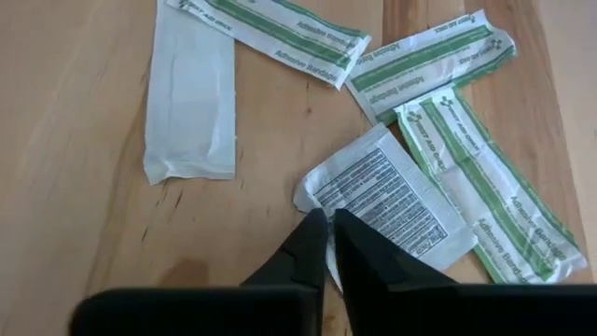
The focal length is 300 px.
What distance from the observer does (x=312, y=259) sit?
0.07 meters

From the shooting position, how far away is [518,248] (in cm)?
12.0

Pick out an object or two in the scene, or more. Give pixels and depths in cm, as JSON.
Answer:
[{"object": "plain white strip wrapper", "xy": [191, 93], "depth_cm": 12.0}, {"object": "square white-grey packet", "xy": [392, 202], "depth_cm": 11.3}]

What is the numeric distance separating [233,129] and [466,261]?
0.341ft

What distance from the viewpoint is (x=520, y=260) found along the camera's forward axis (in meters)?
0.12

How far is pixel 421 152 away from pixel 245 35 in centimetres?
9.0

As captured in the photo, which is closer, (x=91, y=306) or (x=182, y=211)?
(x=91, y=306)

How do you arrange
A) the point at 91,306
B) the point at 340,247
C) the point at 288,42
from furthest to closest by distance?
the point at 288,42, the point at 340,247, the point at 91,306

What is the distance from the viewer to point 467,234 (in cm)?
11.7

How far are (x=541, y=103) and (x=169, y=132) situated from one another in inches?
6.59

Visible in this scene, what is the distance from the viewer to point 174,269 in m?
0.10

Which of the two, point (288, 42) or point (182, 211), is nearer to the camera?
point (182, 211)

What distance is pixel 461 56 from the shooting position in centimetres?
14.2

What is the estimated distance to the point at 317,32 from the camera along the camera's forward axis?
135mm

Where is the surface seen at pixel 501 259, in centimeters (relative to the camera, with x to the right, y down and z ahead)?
(7.7, 3.6, 11.7)

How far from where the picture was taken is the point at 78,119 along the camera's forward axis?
4.38 inches

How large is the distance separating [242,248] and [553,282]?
120 mm

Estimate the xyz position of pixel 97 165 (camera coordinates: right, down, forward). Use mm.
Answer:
(-75, -1, 107)
